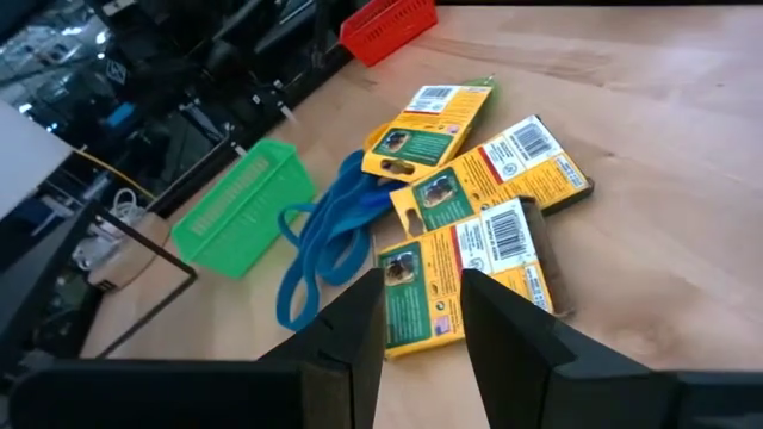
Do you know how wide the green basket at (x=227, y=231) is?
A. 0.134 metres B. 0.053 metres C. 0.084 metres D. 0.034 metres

A. 0.134 metres

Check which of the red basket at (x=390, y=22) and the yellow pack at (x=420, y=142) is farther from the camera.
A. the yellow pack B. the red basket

B. the red basket

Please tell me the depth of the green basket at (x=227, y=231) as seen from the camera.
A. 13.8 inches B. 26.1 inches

A. 13.8 inches

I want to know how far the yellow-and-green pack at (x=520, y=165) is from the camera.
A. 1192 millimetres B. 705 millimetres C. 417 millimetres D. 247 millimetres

D. 247 millimetres

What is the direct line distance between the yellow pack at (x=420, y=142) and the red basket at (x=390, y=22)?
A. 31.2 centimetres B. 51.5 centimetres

A. 31.2 centimetres

